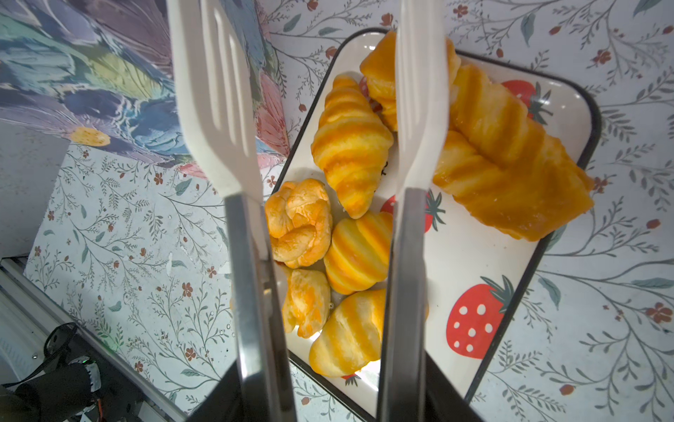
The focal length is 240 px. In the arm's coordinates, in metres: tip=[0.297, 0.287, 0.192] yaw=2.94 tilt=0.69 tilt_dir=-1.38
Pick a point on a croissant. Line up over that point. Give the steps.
Croissant: pixel (352, 144)
Where the gripper would land: (376, 285)
Error right in the picture ≈ -0.014 m
Error up in the picture ≈ 0.123 m
Picture right, in the arm's axes = (cos(yaw), sin(yaw)) = (cos(2.94), sin(2.94)) = (-0.980, 0.200)
Picture up, in the arm's axes = (-sin(yaw), cos(yaw)) = (-0.200, -0.980)
Move = error right · picture right + error up · picture up = -0.014 · (-0.980, 0.200) + 0.123 · (-0.200, -0.980) = (-0.011, -0.123) m
Target = tip + move = (0.297, 0.287) + (-0.011, -0.123) = (0.286, 0.164) m
Length of the move = √((-0.011)² + (-0.123)²) = 0.123 m
Lined up before the move (within 0.02 m)? 0.123 ≥ 0.02, so no
